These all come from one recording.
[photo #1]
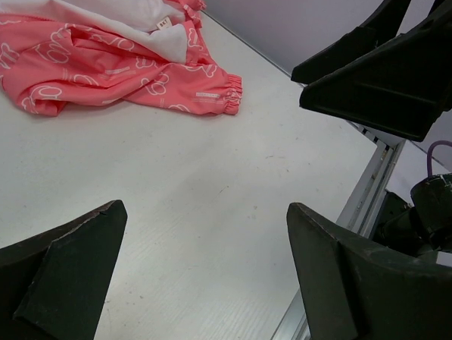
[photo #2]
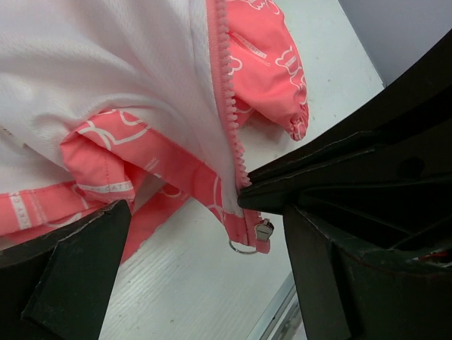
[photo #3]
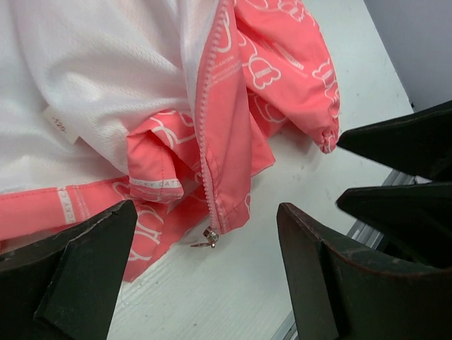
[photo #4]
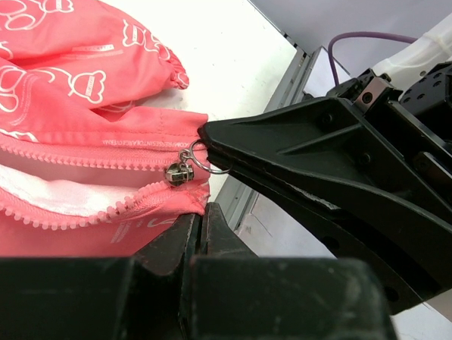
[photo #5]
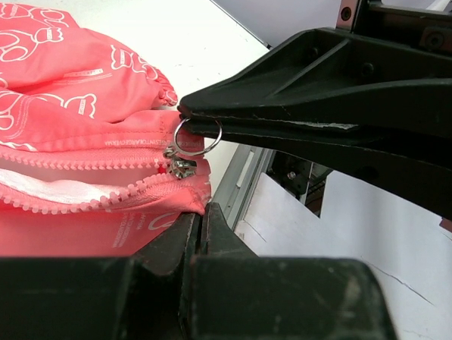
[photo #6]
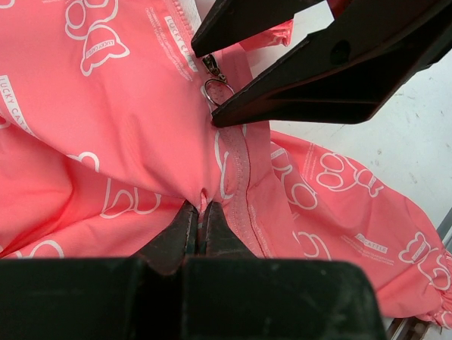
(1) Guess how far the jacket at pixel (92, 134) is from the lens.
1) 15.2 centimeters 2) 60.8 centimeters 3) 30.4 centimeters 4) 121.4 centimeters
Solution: 1)
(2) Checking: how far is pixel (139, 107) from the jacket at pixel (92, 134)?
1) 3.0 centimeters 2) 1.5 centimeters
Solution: 1)
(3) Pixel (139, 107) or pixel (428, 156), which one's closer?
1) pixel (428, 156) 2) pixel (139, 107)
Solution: 2)
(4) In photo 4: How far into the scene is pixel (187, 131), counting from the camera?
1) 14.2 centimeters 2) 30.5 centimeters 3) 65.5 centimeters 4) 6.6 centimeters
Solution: 1)
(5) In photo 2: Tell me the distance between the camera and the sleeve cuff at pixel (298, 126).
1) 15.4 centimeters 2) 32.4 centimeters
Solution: 2)
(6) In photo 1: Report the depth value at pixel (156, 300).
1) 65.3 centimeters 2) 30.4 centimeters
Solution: 2)
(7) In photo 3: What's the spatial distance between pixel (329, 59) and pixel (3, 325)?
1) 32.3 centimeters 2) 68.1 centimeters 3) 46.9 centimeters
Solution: 1)
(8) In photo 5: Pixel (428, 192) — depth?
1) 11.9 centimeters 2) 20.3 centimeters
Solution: 1)
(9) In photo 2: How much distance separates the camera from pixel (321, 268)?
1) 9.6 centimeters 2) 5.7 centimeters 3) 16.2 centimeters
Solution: 1)
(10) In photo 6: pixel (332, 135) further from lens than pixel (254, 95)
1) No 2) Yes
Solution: 2)
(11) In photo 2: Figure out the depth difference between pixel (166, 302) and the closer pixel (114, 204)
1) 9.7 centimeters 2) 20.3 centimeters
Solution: 1)
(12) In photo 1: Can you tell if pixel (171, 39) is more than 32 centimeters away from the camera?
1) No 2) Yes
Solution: 2)
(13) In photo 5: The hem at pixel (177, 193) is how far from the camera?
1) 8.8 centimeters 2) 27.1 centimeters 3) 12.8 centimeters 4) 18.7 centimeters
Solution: 3)
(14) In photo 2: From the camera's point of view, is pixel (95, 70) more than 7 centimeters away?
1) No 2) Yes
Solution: 2)
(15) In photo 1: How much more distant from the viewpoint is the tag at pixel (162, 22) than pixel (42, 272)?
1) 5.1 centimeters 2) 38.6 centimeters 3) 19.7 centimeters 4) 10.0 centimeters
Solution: 2)
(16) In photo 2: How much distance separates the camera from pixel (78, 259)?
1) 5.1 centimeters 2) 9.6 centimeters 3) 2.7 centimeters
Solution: 2)
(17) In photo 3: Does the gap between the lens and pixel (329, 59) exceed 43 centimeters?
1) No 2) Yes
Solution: 1)
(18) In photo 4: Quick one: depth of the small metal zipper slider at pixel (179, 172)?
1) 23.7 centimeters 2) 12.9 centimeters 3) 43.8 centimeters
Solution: 2)
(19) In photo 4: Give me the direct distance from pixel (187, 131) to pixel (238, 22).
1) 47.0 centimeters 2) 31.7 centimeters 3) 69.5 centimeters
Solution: 1)
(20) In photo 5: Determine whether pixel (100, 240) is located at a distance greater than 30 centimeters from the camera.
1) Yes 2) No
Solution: 2)
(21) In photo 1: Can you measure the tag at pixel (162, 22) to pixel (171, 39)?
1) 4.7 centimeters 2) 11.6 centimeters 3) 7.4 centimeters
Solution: 1)
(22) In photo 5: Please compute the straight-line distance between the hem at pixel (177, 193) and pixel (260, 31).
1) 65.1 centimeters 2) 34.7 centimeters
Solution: 1)
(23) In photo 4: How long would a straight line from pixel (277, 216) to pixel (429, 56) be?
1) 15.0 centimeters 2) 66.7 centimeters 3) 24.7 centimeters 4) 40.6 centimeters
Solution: 3)
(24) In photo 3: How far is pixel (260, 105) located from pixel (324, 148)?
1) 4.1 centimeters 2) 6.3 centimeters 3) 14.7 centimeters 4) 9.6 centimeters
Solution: 4)
